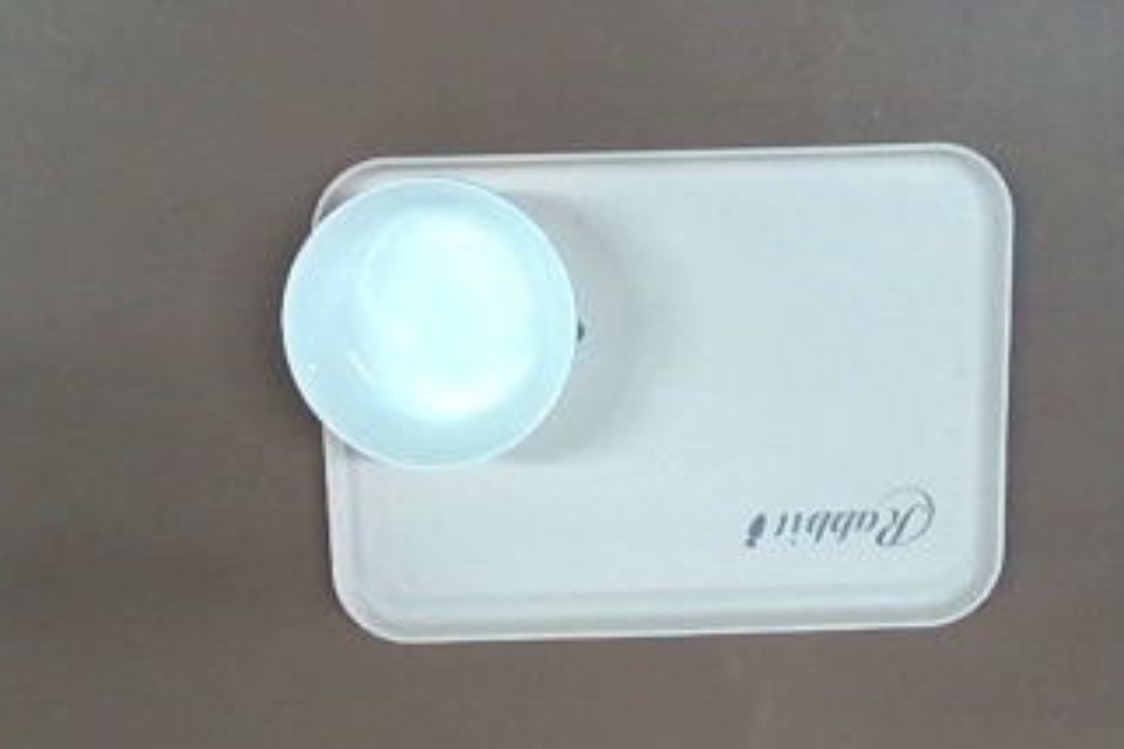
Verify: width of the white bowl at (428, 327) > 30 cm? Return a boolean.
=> False
